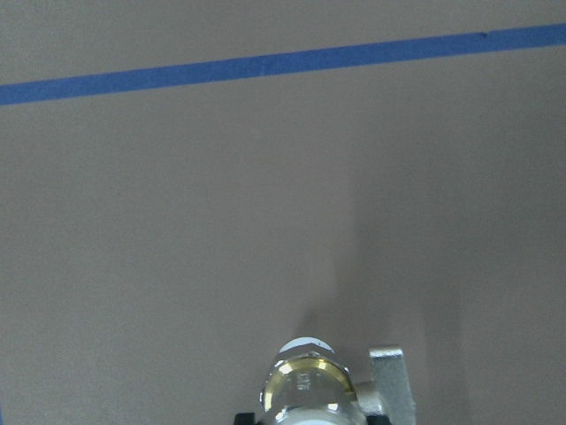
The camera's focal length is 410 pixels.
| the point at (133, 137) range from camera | 8.2 inches |
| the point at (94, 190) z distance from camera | 8.3 inches |
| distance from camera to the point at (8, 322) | 8.5 inches |
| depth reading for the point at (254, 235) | 8.3 inches |
